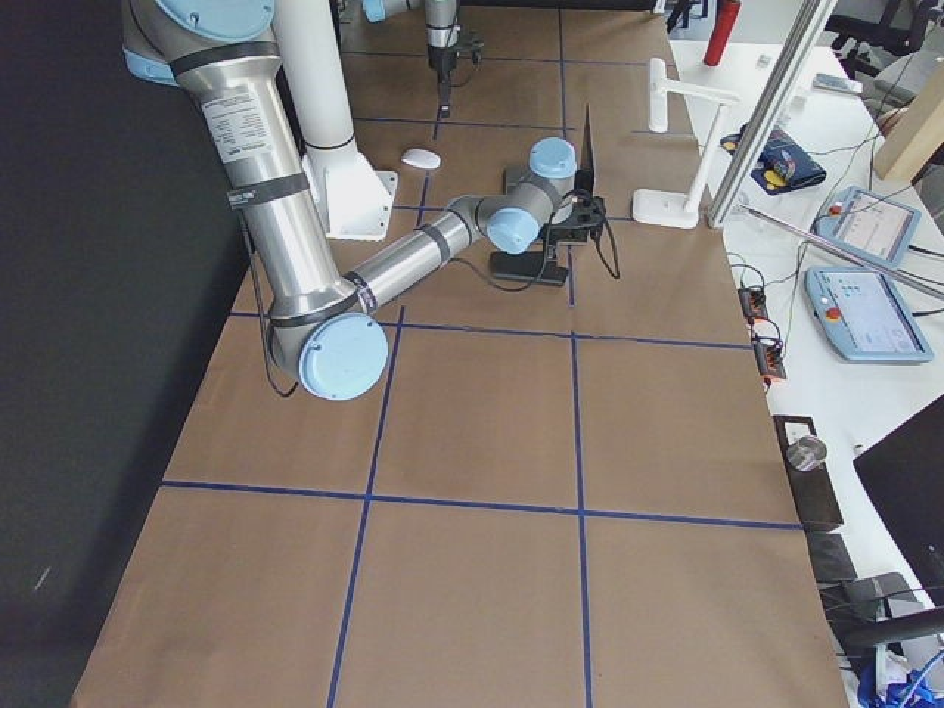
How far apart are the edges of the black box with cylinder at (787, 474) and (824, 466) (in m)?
0.094
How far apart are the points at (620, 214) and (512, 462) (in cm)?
78.6
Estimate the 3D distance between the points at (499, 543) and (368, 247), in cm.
80.4
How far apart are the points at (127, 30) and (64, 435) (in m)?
0.637
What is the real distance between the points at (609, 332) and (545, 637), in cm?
65.2
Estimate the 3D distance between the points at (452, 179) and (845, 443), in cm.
117.5
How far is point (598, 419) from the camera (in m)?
1.117
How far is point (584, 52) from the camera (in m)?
1.964
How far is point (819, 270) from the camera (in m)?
1.471
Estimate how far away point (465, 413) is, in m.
1.125
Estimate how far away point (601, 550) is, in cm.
97.0
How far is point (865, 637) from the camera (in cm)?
95.3
